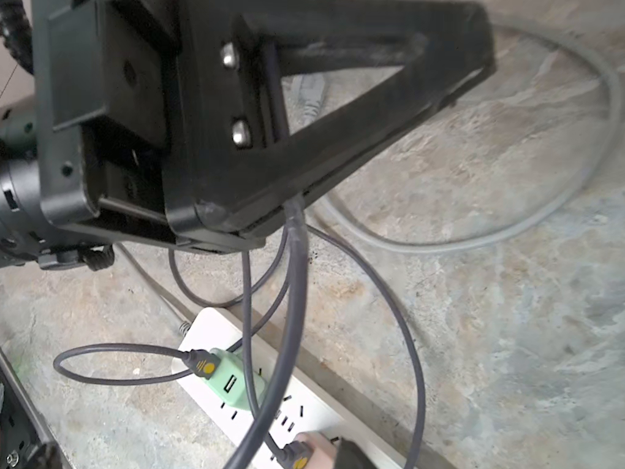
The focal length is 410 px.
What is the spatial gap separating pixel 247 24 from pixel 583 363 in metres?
0.302

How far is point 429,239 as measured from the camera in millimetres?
368

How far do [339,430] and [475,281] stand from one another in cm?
14.3

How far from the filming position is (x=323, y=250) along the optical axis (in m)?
0.391

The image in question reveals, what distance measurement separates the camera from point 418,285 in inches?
14.20

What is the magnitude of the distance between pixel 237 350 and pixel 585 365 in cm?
23.3

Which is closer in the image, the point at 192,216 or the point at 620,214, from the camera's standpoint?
the point at 192,216

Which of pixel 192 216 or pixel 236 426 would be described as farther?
pixel 236 426

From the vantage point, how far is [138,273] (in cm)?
44.4

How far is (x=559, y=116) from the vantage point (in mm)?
366

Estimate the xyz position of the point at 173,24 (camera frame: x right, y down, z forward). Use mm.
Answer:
(-40, -57, 113)

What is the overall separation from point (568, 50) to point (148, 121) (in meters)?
0.367

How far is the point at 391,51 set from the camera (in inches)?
4.90

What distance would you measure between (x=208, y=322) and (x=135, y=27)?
0.305 meters

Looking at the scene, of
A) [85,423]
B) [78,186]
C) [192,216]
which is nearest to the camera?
[78,186]

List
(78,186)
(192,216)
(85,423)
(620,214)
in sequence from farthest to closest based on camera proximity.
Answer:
(85,423), (620,214), (192,216), (78,186)

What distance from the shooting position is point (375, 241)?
375mm

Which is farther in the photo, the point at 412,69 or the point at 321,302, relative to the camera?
the point at 321,302

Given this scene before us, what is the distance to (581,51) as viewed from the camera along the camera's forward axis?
1.212 feet

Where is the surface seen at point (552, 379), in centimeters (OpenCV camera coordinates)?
(14.5, 8.6, 32.5)

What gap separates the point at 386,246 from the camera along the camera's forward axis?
373 mm

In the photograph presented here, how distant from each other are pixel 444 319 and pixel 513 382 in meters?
0.053

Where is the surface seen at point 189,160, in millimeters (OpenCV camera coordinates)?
(-35, -19, 110)
